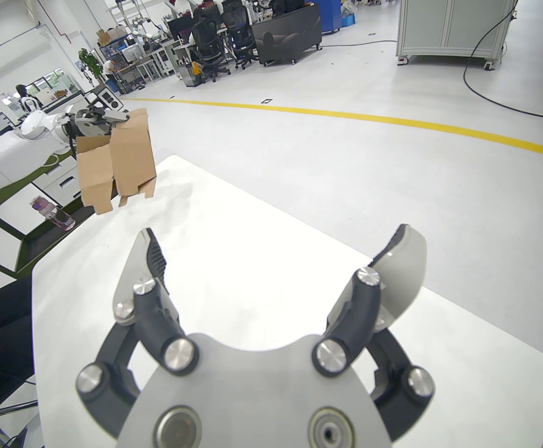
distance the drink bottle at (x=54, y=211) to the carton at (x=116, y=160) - 29.6 in
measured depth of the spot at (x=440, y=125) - 55.6 in
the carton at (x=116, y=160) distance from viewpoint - 15.6 in
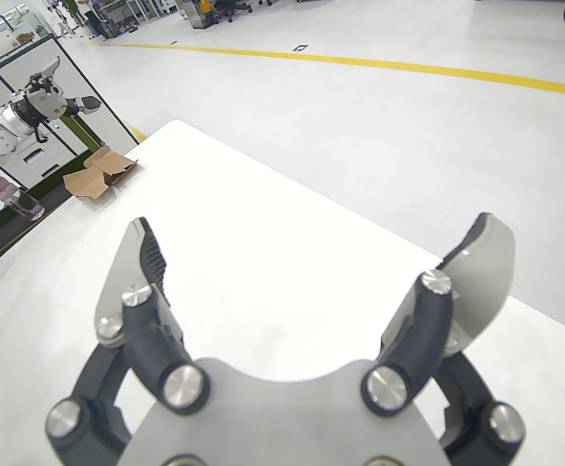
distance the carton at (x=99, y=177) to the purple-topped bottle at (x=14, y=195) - 20.3 in
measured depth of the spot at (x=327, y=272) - 14.1 in
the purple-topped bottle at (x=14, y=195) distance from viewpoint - 33.8 in
